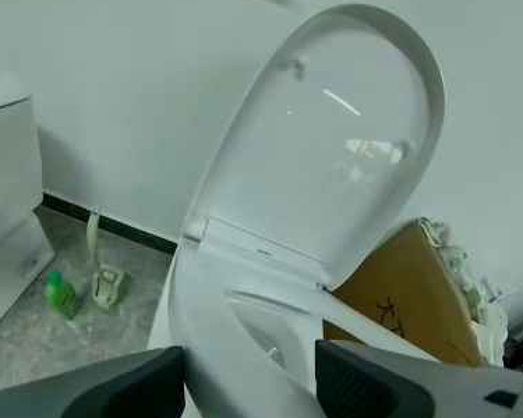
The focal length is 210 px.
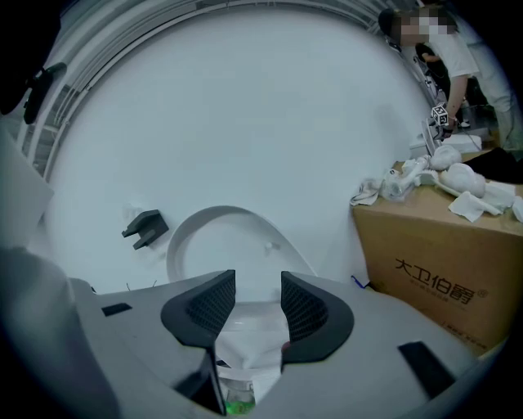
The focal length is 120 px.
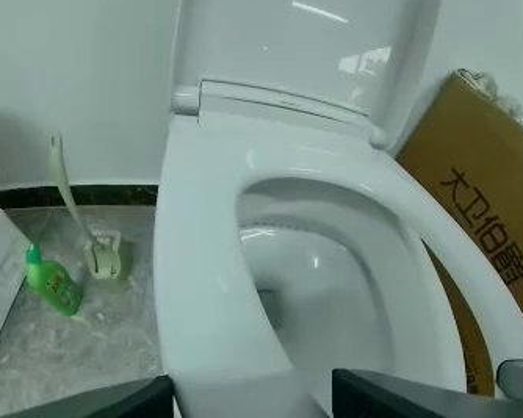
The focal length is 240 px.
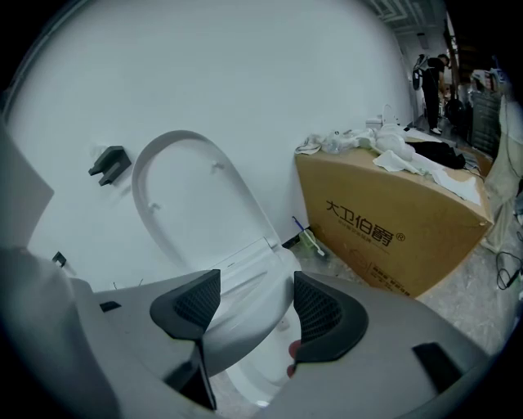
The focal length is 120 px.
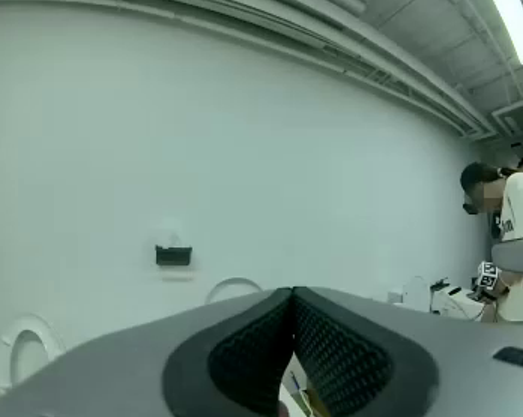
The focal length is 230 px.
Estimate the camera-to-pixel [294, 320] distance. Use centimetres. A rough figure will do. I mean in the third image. 43 centimetres, roughly.
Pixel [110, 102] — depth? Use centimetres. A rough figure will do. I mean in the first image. It's 49 centimetres away.
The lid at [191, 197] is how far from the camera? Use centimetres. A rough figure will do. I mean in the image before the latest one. Close to 38 centimetres.
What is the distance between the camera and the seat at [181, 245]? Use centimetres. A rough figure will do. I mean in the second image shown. Approximately 30 centimetres.
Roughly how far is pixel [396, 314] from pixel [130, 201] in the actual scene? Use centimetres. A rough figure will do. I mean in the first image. roughly 100 centimetres
